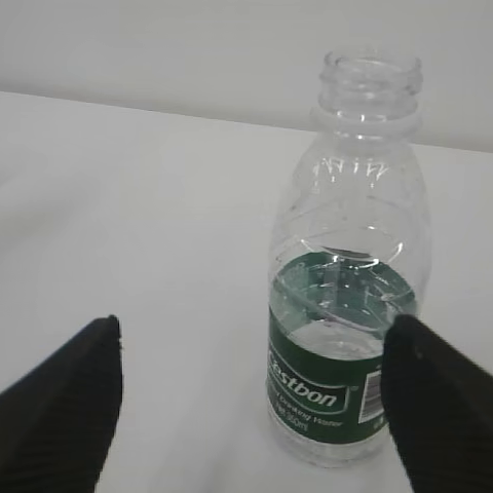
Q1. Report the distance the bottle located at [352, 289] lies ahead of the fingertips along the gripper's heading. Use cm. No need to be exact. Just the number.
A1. 5

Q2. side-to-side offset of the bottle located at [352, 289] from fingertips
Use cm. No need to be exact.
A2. 4 to the right

